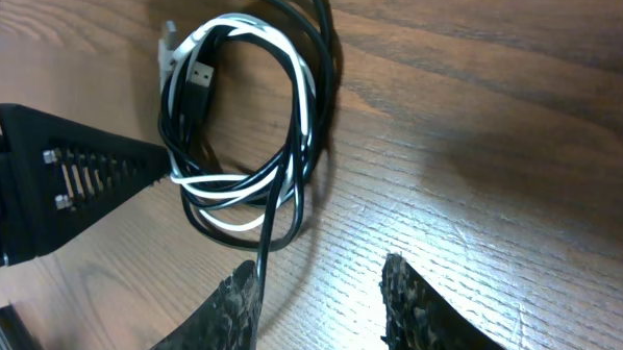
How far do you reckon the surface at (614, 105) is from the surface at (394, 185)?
The distance separating the surface at (614, 105) and the surface at (394, 185) is roughly 2.9 inches.
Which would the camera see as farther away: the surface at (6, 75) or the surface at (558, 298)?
Looking at the surface at (6, 75) and the surface at (558, 298), the one further back is the surface at (6, 75).
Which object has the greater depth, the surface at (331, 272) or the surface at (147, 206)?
Of the surface at (331, 272) and the surface at (147, 206), the more distant from the viewpoint is the surface at (147, 206).
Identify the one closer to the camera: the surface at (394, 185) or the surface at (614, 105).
The nearer to the camera, of the surface at (394, 185) and the surface at (614, 105), is the surface at (614, 105).
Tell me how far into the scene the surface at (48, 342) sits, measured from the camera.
The depth of the surface at (48, 342) is 16.0 inches.
